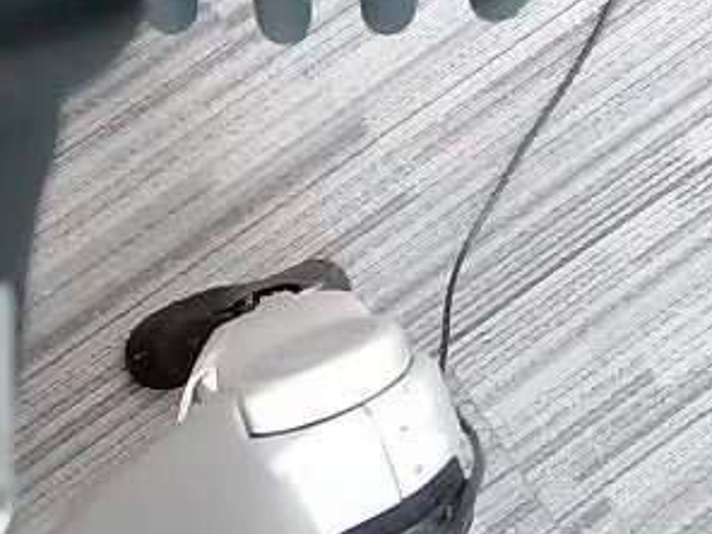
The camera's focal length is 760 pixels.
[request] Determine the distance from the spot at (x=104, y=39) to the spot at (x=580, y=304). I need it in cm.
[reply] 61.5 cm.
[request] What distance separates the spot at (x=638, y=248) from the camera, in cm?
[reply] 64.8 cm.
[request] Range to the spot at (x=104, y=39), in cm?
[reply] 6.2 cm.
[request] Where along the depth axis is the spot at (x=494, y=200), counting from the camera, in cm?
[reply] 60.9 cm.
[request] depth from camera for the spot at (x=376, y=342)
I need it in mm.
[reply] 298 mm.
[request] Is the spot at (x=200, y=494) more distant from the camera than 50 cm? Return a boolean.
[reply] False
